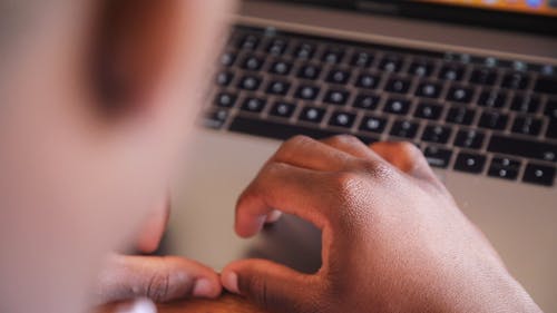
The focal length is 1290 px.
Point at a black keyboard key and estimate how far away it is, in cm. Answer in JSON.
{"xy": [276, 129], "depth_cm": 79.4}
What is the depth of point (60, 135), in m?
0.38
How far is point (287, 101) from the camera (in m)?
0.81
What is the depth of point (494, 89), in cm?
80.7
